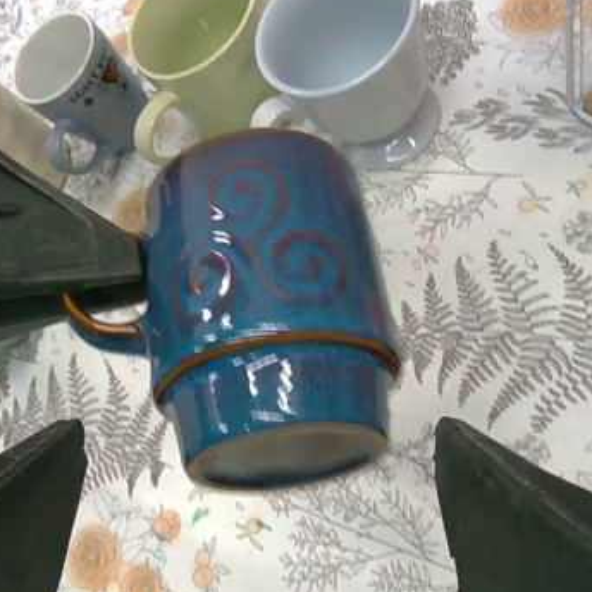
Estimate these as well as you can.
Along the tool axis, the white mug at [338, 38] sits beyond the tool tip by 28.5 centimeters.
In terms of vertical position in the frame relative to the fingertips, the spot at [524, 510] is further down.
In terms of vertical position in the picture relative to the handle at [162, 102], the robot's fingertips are further down.
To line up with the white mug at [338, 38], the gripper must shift right.
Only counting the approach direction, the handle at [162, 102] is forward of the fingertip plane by 28.2 centimeters.
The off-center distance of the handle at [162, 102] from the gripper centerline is 5.9 centimeters left.
